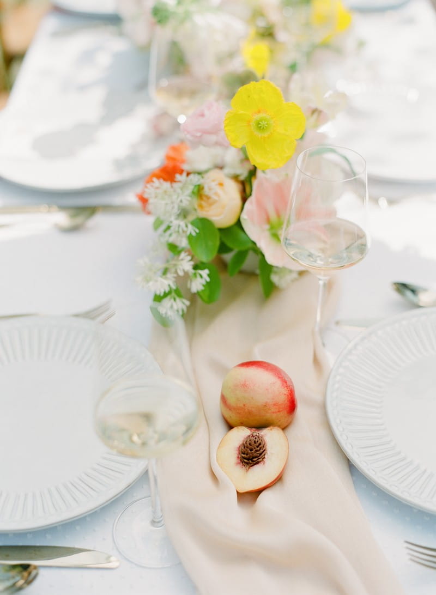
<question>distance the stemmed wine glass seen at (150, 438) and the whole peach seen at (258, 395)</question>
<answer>About 0.138 metres, straight-line.</answer>
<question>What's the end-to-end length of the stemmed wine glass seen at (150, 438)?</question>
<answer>Best guess, 0.186 metres.</answer>
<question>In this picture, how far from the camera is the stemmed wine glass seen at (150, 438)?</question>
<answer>It's roughly 0.772 metres from the lens.</answer>
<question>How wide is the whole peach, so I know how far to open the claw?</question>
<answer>Around 0.068 metres, I'd say.</answer>
